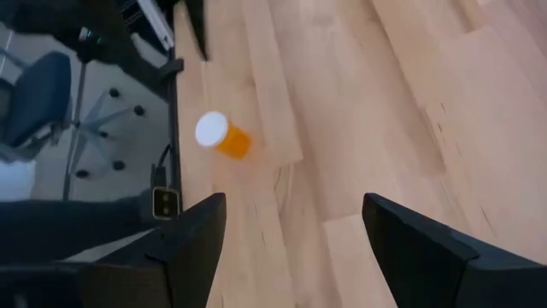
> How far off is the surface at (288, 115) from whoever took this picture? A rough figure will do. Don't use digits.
thirty-seven centimetres
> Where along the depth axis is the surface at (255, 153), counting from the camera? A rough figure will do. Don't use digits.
thirty-eight centimetres
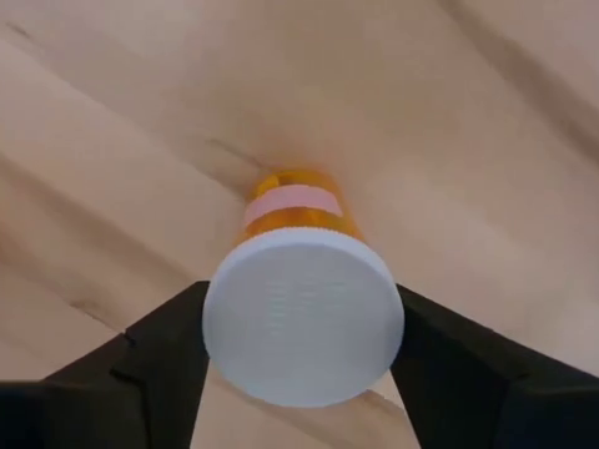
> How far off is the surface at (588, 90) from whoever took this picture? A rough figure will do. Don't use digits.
fourteen centimetres
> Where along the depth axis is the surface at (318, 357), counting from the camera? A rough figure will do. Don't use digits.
nine centimetres
